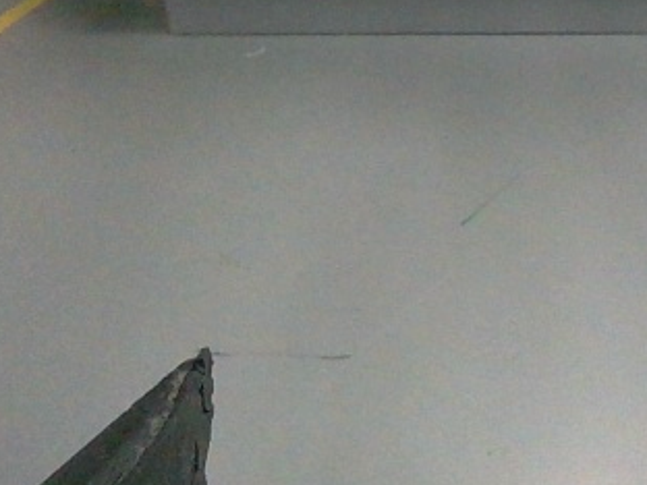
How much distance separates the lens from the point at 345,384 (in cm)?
97.6

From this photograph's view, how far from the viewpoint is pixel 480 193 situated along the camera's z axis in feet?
4.189

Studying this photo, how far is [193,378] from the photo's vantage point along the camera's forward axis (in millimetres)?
104

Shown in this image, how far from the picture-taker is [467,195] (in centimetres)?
127.4

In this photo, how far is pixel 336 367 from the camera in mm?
1001
